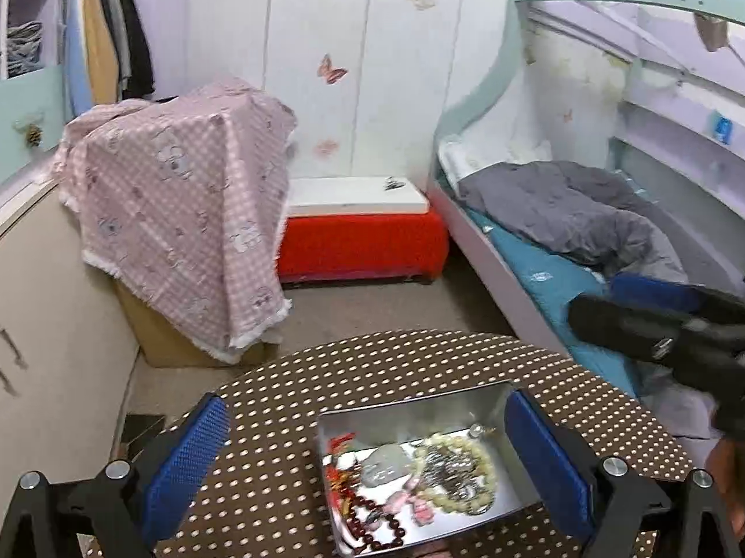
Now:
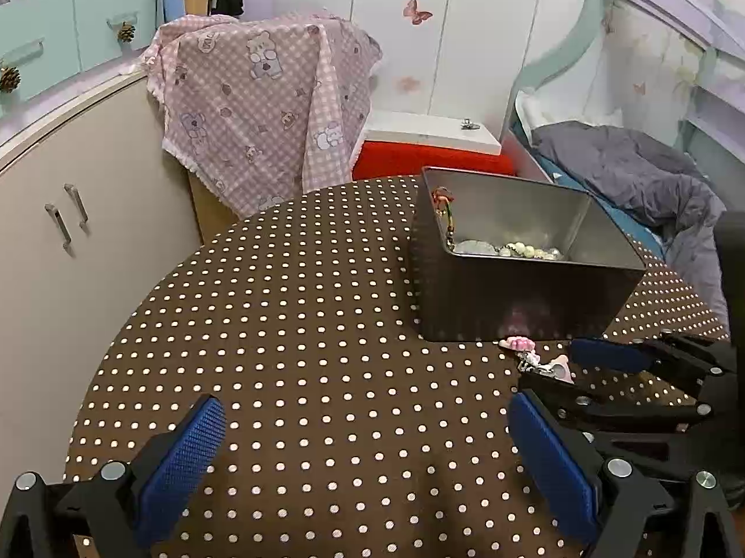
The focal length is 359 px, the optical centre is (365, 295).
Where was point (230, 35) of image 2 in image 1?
[134, 133]
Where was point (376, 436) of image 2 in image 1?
out of view
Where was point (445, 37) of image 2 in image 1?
[361, 92]
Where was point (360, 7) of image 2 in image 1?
[273, 72]
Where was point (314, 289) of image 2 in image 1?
[236, 529]
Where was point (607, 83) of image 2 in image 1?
[532, 115]
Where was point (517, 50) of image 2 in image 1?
[437, 97]
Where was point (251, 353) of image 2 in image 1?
out of view
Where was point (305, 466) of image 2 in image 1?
out of view
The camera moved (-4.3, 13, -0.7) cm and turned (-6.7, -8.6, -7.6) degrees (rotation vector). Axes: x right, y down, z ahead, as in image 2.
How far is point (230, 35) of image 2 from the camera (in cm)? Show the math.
Match in image 1: (134, 133)
Lens distortion: too large to triangulate
Depth ~ 66.4 cm
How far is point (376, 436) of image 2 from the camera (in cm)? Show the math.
Match in image 1: out of view, so can't triangulate
Depth ~ 16.7 cm
